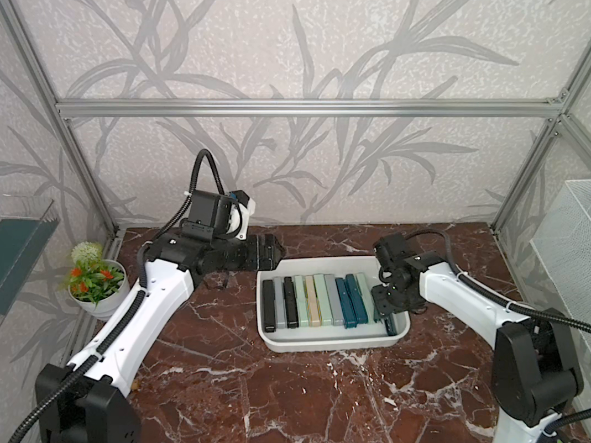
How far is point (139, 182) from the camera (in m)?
1.145
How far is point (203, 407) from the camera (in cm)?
88.4
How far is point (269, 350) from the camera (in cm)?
95.6
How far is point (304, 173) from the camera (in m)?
1.131
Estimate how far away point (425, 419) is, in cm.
87.0
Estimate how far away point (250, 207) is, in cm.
75.3
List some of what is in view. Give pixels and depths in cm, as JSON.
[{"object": "beige folded pliers", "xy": [314, 317], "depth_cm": 99.1}, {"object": "mint green folded pliers", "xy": [302, 312], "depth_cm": 99.9}]
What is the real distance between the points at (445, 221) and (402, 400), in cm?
61.7
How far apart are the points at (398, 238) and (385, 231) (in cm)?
45.5
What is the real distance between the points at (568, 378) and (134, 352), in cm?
54.1
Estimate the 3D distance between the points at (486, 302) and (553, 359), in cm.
10.7
